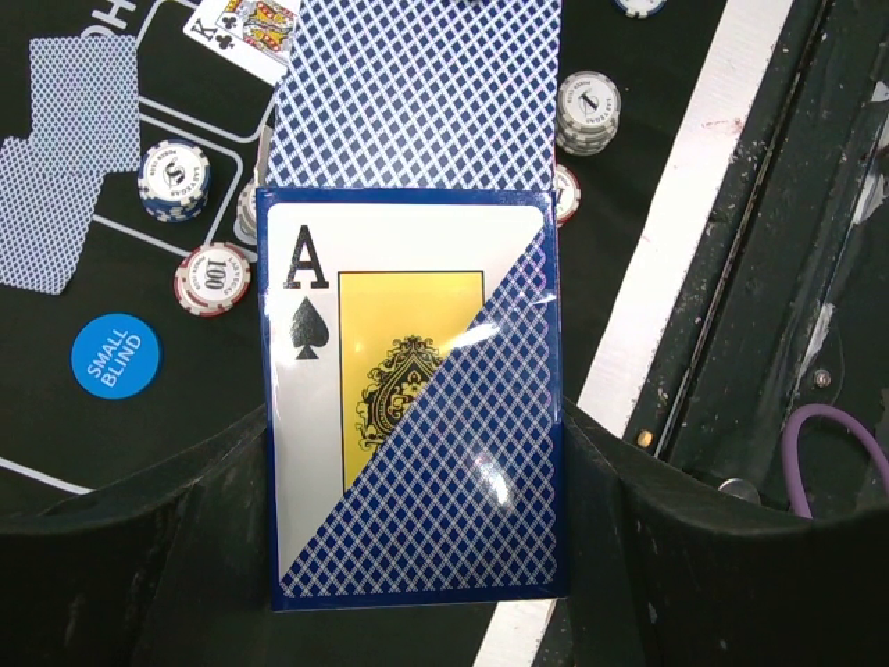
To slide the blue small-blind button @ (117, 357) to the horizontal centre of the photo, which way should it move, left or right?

right

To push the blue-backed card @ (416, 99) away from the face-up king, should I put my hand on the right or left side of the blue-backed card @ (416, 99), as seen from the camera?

left

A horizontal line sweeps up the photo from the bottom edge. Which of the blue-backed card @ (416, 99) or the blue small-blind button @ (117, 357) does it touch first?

the blue small-blind button

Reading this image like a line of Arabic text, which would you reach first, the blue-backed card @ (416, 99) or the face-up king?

the blue-backed card

